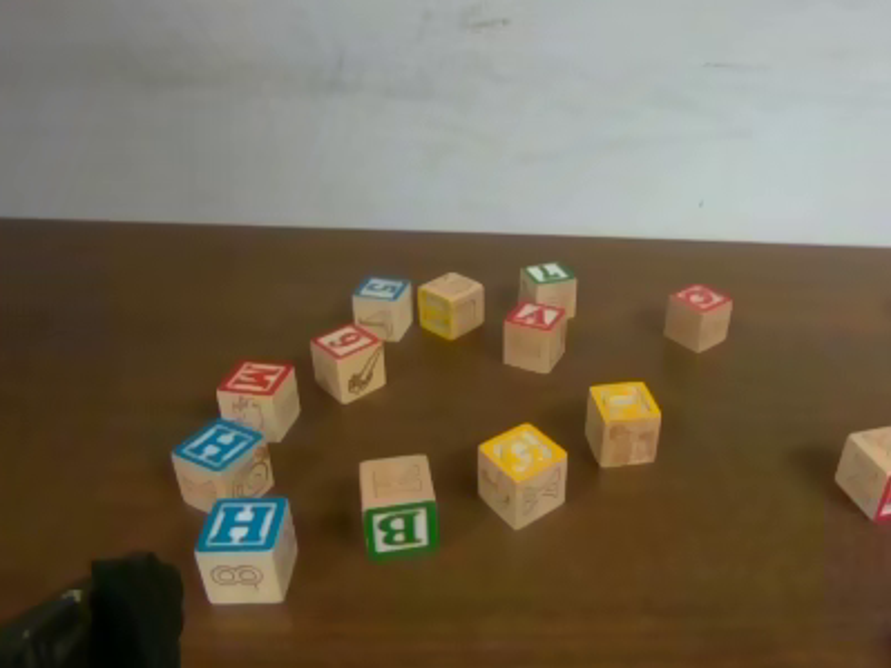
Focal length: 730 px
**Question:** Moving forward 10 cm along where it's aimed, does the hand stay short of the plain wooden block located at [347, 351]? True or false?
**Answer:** true

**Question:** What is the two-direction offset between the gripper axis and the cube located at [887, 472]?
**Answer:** right 16.0 cm, down 13.2 cm

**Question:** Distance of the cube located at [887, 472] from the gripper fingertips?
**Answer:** 28.7 cm

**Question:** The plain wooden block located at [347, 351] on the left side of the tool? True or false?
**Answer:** true

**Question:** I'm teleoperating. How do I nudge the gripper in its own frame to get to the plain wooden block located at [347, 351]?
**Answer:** left 10.6 cm, down 11.6 cm, forward 28.4 cm

